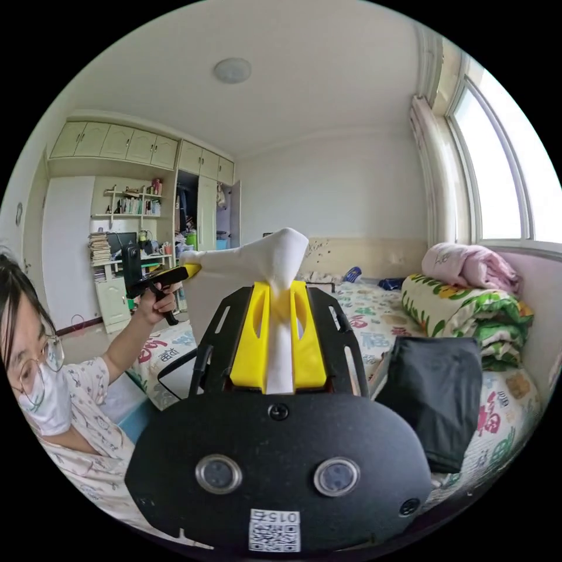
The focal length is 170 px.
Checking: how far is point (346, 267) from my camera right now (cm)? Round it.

About 250 centimeters.

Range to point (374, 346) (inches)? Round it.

28 inches or so.

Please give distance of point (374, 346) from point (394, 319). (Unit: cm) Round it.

Looks like 47 centimeters.

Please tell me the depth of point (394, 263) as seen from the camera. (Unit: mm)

Depth: 2184 millimeters.

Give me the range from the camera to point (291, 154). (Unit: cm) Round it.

Somewhere near 259 centimeters.

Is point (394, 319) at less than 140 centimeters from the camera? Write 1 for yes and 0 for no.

1

